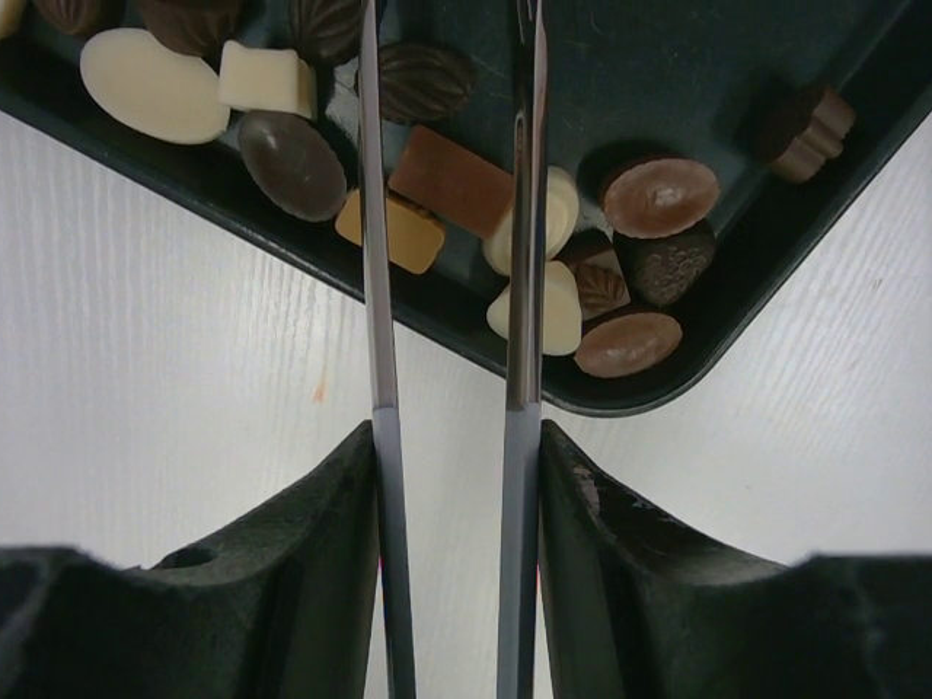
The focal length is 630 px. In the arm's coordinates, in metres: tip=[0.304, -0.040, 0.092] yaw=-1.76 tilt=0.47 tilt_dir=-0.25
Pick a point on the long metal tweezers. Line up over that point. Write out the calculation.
Long metal tweezers: at (386, 418)
Going straight down, the gripper lands at: (454, 335)
Offset right in the image ~ -0.016 m
Offset up in the image ~ 0.009 m (as if seen from straight overhead; perspective puts the point's pixel below the landing spot)
Image right, in the arm's axes = (cos(yaw), sin(yaw)) = (cos(-1.76), sin(-1.76)) = (-0.188, -0.982)
Image up, in the arm's axes = (-sin(yaw), cos(yaw)) = (0.982, -0.188)
Move = offset right * image right + offset up * image up = -0.016 * (-0.188, -0.982) + 0.009 * (0.982, -0.188) = (0.012, 0.014) m
New position = tip + move = (0.304, -0.040) + (0.012, 0.014) = (0.316, -0.026) m
Distance to move = sqrt(0.012**2 + 0.014**2) = 0.018 m
Lined up before the move (within 0.02 m)? 0.018 < 0.02, so yes
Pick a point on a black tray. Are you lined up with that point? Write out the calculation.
Black tray: at (673, 69)
Going straight down, the gripper lands at: (454, 335)
Offset right in the image ~ 0.069 m
Offset up in the image ~ 0.079 m
Image right, in the arm's axes = (cos(yaw), sin(yaw)) = (cos(-1.76), sin(-1.76)) = (-0.188, -0.982)
Image up, in the arm's axes = (-sin(yaw), cos(yaw)) = (0.982, -0.188)
Move = offset right * image right + offset up * image up = 0.069 * (-0.188, -0.982) + 0.079 * (0.982, -0.188) = (0.065, -0.083) m
New position = tip + move = (0.304, -0.040) + (0.065, -0.083) = (0.369, -0.123) m
Distance to move = sqrt(0.065**2 + (-0.083)**2) = 0.105 m
Lined up (within 0.02 m)? 0.105 >= 0.02, so no
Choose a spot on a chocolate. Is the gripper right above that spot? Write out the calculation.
Chocolate: at (291, 160)
Going straight down, the gripper lands at: (454, 335)
Offset right in the image ~ -0.046 m
Offset up in the image ~ 0.055 m
Image right, in the arm's axes = (cos(yaw), sin(yaw)) = (cos(-1.76), sin(-1.76)) = (-0.188, -0.982)
Image up, in the arm's axes = (-sin(yaw), cos(yaw)) = (0.982, -0.188)
Move = offset right * image right + offset up * image up = -0.046 * (-0.188, -0.982) + 0.055 * (0.982, -0.188) = (0.063, 0.035) m
New position = tip + move = (0.304, -0.040) + (0.063, 0.035) = (0.367, -0.005) m
Distance to move = sqrt(0.063**2 + 0.035**2) = 0.072 m
Lined up (within 0.02 m)? 0.072 >= 0.02, so no
